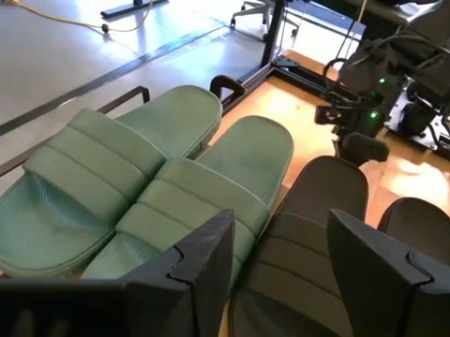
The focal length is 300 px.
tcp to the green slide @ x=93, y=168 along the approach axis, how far The green slide @ x=93, y=168 is 0.100 meters ahead.
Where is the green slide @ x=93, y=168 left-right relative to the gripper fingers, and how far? For the green slide @ x=93, y=168: 0.122 meters to the left.
